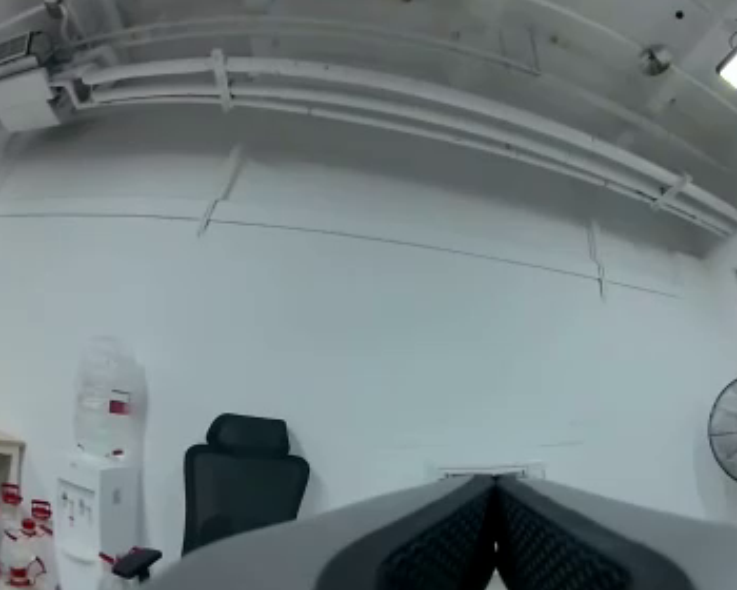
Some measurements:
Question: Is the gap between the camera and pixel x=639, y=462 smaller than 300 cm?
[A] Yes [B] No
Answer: [A]

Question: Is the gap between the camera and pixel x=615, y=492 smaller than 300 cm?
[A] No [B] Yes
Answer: [B]

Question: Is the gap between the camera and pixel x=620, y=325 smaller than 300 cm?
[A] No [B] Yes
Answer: [B]

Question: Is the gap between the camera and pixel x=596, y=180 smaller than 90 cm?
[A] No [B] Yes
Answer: [A]

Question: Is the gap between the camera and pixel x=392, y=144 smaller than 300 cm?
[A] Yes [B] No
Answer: [A]

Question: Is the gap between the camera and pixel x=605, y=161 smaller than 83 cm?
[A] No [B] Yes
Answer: [A]

